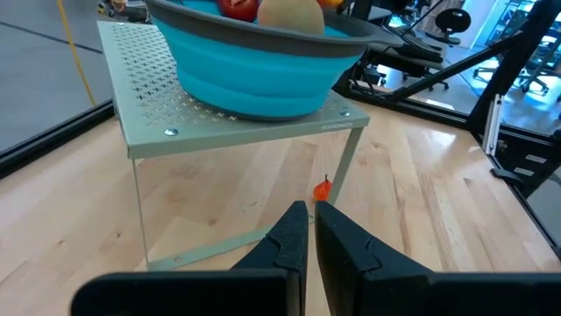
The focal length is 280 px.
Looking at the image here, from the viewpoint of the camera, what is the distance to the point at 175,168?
40.1 centimetres

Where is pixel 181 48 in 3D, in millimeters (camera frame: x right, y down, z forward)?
(-71, -79, 199)

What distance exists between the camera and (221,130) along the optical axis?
0.221m

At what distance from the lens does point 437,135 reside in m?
0.670

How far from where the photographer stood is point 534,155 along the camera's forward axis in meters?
0.722

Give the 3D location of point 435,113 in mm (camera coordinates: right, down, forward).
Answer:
(403, -124, 746)

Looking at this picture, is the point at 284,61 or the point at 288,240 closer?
the point at 288,240

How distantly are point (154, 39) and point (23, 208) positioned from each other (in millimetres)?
252

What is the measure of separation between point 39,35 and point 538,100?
6.304 m

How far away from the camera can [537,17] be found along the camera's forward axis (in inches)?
22.69

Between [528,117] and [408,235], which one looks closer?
[408,235]

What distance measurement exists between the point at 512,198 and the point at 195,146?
0.568 metres

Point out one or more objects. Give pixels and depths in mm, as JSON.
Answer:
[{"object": "perforated metal stand", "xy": [149, 70], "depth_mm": 288}]

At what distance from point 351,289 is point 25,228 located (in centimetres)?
35.6

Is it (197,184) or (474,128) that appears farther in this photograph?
(474,128)

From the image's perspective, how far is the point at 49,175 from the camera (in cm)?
34.8

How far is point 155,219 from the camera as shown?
32.5 cm

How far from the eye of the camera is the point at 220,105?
227 millimetres
